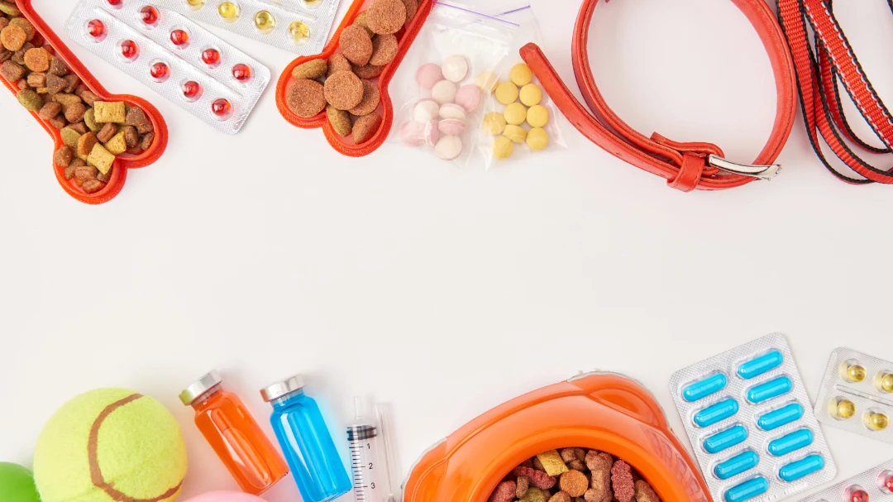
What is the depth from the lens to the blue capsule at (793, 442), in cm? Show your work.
Edge pixels: (768, 451), (813, 433)
Real span across the line of sight ≈ 2.3 cm
Span in the image = √((813 - 768)² + (451 - 433)²) = 48 px
Focal length ≈ 1230 px
Depth = focal length · real span / span in the image = 1230 · 2.3 / 48 = 58.9 cm
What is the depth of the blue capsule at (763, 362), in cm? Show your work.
Edge pixels: (738, 374), (782, 355)
Real span across the line of sight ≈ 2.3 cm
Span in the image = √((782 - 738)² + (374 - 355)²) = 48 px
Depth = focal length · real span / span in the image = 1230 · 2.3 / 48 = 58.9 cm
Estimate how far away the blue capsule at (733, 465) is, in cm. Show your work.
Edge pixels: (715, 474), (758, 455)
Real span across the line of sight ≈ 2.3 cm
Span in the image = √((758 - 715)² + (474 - 455)²) = 47 px
Depth = focal length · real span / span in the image = 1230 · 2.3 / 47 = 60.2 cm
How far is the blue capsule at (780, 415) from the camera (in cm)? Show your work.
Edge pixels: (757, 425), (803, 408)
Real span across the line of sight ≈ 2.3 cm
Span in the image = √((803 - 757)² + (425 - 408)²) = 49 px
Depth = focal length · real span / span in the image = 1230 · 2.3 / 49 = 57.7 cm
